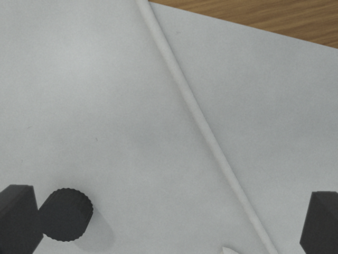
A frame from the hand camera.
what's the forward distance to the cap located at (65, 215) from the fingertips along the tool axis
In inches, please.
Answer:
2.2
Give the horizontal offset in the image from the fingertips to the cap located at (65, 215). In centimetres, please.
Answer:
left: 7.0
